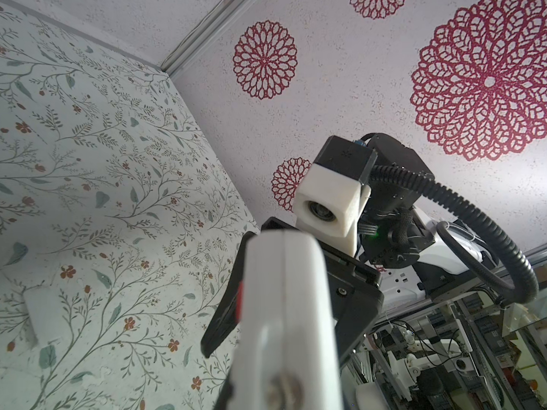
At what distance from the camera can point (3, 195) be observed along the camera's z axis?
0.304m

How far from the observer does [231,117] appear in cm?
85.4

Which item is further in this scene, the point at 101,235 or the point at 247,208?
the point at 247,208

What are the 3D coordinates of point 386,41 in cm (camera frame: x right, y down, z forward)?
(31.4, -42.3, 69.2)

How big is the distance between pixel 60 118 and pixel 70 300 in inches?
10.94

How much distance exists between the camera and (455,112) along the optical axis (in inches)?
26.55

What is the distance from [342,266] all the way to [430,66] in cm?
72.9

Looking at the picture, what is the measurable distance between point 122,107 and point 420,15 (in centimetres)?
77.0

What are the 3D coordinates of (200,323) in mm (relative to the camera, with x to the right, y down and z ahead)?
(-126, 192, 446)

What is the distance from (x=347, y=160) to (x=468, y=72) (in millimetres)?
756

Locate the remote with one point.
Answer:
(287, 315)

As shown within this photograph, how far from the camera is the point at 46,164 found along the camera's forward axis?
363mm

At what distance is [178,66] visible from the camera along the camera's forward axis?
84.9cm

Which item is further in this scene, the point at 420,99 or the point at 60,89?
the point at 420,99

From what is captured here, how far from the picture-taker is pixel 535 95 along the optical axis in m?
0.612

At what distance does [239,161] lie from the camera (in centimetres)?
87.2

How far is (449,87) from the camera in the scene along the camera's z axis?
0.668 m

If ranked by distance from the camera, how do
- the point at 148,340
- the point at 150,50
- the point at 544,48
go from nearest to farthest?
1. the point at 148,340
2. the point at 544,48
3. the point at 150,50
